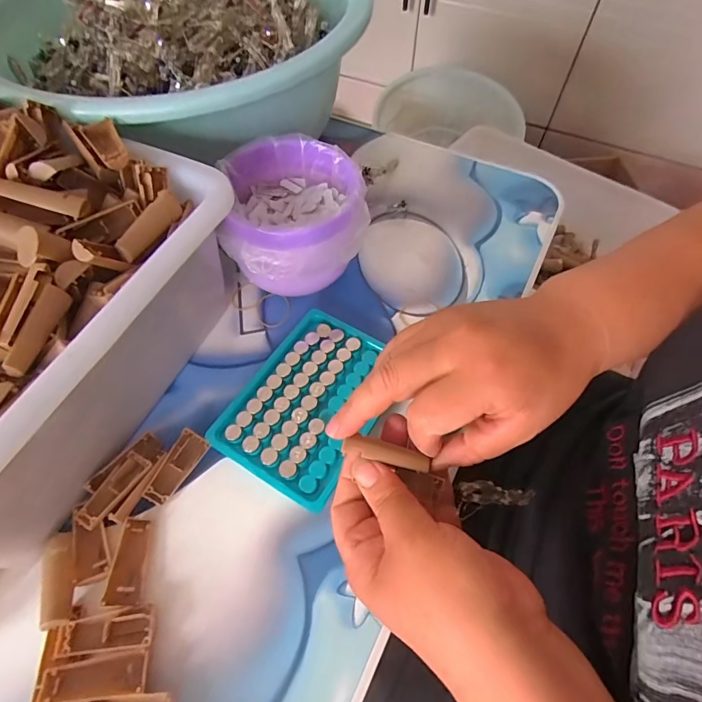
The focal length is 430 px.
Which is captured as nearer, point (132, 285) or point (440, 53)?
point (132, 285)

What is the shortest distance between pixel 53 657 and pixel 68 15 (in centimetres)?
51.7

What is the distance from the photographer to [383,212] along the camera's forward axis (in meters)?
0.425

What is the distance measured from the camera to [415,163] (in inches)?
18.24

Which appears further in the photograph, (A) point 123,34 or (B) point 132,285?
(A) point 123,34

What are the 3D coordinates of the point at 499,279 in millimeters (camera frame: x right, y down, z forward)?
(131, -63, 384)

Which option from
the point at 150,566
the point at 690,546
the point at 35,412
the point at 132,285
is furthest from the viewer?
the point at 150,566

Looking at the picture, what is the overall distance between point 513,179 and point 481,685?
43.8 cm

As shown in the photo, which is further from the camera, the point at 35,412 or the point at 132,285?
the point at 132,285

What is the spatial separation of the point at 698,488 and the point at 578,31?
1.222m

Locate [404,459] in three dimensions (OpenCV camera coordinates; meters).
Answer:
(0.030, 0.060, 0.240)

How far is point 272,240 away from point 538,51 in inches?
44.87

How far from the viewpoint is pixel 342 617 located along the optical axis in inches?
10.04

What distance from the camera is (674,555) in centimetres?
18.3

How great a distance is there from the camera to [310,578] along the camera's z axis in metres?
0.266

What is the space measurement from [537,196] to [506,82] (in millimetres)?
921

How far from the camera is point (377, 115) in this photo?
3.634 feet

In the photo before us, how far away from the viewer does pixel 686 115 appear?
1.000 meters

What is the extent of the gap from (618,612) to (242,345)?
294mm

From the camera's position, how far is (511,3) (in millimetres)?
977

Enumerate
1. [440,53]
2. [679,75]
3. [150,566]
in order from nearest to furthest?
[150,566] → [679,75] → [440,53]

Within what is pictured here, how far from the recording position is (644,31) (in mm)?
901

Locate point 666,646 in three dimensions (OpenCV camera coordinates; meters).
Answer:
(0.123, 0.115, 0.169)
